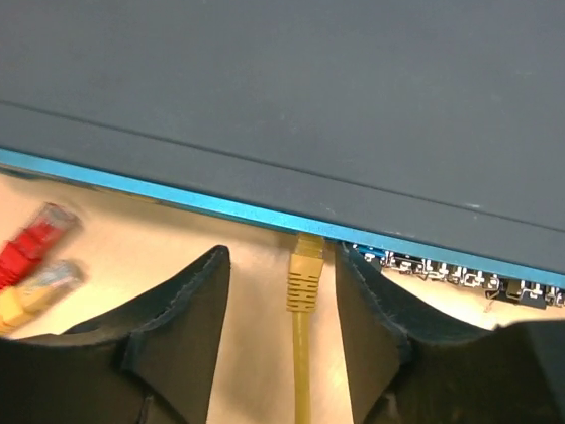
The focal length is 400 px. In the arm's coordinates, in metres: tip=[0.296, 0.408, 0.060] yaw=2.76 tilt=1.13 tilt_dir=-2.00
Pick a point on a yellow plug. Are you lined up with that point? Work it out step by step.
Yellow plug: pixel (305, 272)
Going straight down, the gripper lands at: (278, 262)
Gap right in the image ≈ 0.009 m
Gap up in the image ≈ -0.007 m
Image right, in the arm's axes = (cos(yaw), sin(yaw)) = (cos(2.76), sin(2.76)) = (-0.928, 0.372)
Image up, in the arm's axes = (-sin(yaw), cos(yaw)) = (-0.372, -0.928)
Move = gap right × image right + gap up × image up = 0.009 × (-0.928, 0.372) + (-0.007) × (-0.372, -0.928) = (-0.006, 0.010) m
Target = tip + move = (0.296, 0.408) + (-0.006, 0.010) = (0.290, 0.418) m
Distance to move = √((-0.006)² + 0.010²) = 0.012 m
Lined up (within 0.02 m)? 0.012 < 0.02, so yes
